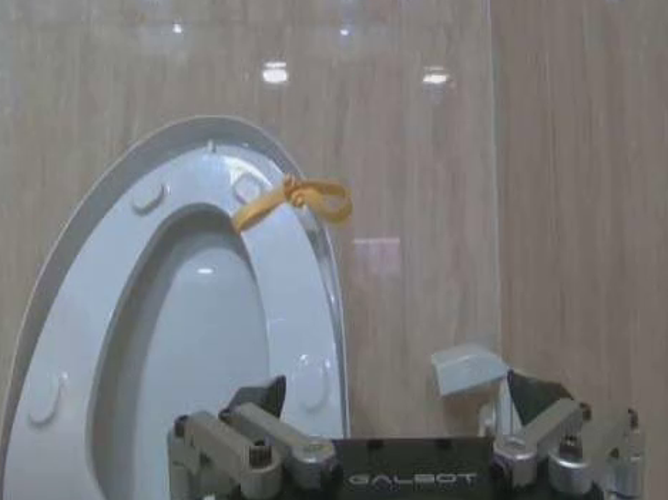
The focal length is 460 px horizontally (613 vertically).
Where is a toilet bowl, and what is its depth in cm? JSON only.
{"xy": [164, 311], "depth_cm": 60.3}
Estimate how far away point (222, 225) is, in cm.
63.5
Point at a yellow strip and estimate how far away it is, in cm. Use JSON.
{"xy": [296, 191], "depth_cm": 59.7}
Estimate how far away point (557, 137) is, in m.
0.658
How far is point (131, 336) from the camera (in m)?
0.592
